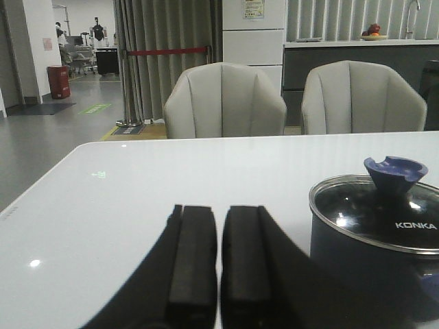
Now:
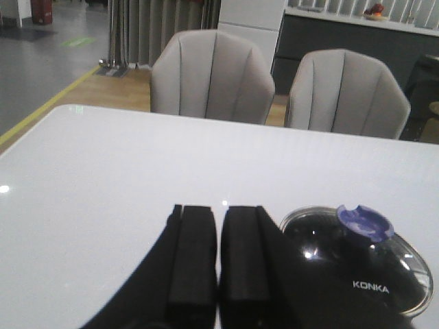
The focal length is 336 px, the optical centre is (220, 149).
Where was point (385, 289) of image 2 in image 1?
[431, 226]
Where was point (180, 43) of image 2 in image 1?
[189, 78]
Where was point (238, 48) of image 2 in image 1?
[244, 75]
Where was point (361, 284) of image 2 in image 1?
[405, 224]
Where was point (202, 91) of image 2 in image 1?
[216, 121]
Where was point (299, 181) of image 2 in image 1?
[324, 173]
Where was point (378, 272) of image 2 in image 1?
[421, 214]
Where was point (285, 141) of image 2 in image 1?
[304, 144]
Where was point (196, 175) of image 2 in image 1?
[219, 181]
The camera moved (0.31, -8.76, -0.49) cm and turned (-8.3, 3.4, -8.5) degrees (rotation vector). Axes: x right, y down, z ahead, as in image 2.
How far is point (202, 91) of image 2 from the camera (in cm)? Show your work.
In image 1: (216, 121)
Lens distortion: small
Without the rotation = (216, 121) rotated by (8.3, -3.4, 8.5) degrees = (204, 69)
Parallax in y = 69 − 91 = -22 px
Pixels from centre = 69 − 149 = -80 px
Depth = (focal length × move down − pixels from centre × move ahead) ÷ parallax = (336 × (-8.76) − (-80) × (-0.49)) ÷ (-22) = (-2943.36 − 39.2) ÷ (-22) = -2982.56 ÷ (-22) = 135.6 cm
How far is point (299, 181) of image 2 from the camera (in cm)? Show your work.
In image 1: (324, 173)
Lens distortion: small
Without the rotation = (324, 173) rotated by (8.3, -3.4, 8.5) degrees = (301, 138)
Parallax in y = 138 − 181 = -43 px
Pixels from centre = 138 − 149 = -11 px
Depth = (focal length × move down − pixels from centre × move ahead) ÷ parallax = (336 × (-8.76) − (-11) × (-0.49)) ÷ (-43) = (-2943.36 − 5.39) ÷ (-43) = -2948.75 ÷ (-43) = 68.6 cm
